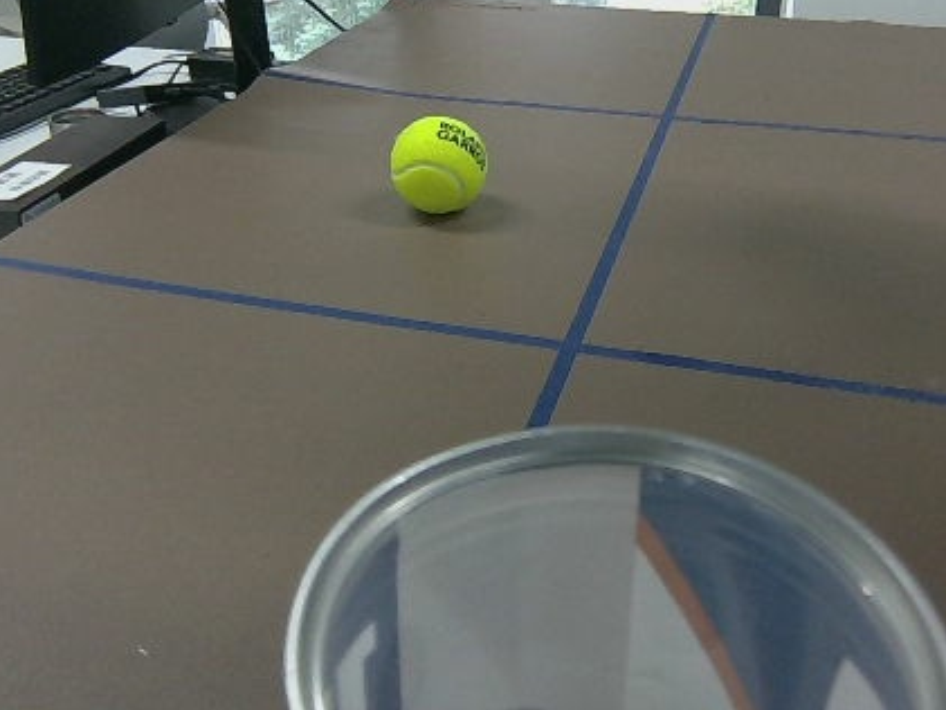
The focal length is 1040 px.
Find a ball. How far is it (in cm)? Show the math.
Location: (439, 153)
Edge pixels: (439, 117), (439, 212)
Span in pixels = 212 - 117 = 95 px
Actual span ≈ 6.5 cm
Distance from the camera = focal length × actual span / span in pixels = 1040 × 6.5 / 95 = 71.2 cm
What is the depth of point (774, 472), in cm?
48.0
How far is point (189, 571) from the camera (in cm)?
42.5
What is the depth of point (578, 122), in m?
0.920
